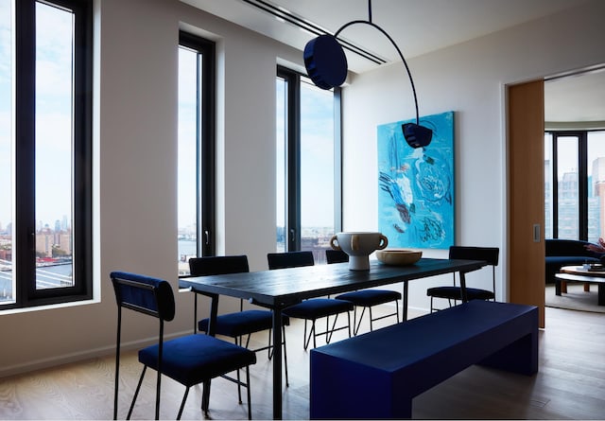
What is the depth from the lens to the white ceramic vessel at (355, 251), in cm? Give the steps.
Edges: (329, 244), (388, 244)
Real span across the line of sight ~ 35.6 cm
Span in the image = 388 - 329 = 59 px
Focal length ~ 460 px
Distance from the camera = focal length * real span / span in the image = 460 * 35.6 / 59 = 277.6 cm
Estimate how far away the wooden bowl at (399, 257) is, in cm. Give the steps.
Edges: (376, 257), (421, 257)
Real span across the line of sight ~ 31.6 cm
Span in the image = 421 - 376 = 45 px
Distance from the camera = focal length * real span / span in the image = 460 * 31.6 / 45 = 323.0 cm
